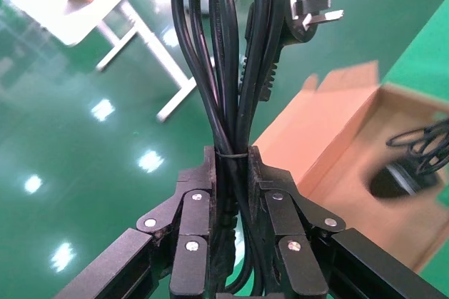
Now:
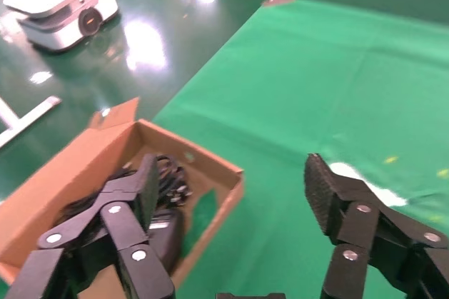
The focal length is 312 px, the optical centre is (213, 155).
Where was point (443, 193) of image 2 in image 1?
out of view
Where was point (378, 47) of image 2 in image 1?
out of view
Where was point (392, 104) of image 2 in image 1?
out of view
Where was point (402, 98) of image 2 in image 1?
out of view
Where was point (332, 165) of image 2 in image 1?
out of view
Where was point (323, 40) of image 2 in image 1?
out of view
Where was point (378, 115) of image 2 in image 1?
out of view
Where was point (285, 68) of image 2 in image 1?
out of view
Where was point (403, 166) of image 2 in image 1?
out of view
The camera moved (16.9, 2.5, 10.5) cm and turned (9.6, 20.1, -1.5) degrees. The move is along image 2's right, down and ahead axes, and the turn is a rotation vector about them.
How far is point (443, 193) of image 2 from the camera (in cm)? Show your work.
In image 1: out of view, so can't triangulate
Depth ≈ 38.0 cm
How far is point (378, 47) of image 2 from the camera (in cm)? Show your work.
In image 1: out of view, so can't triangulate
Depth ≈ 55.3 cm
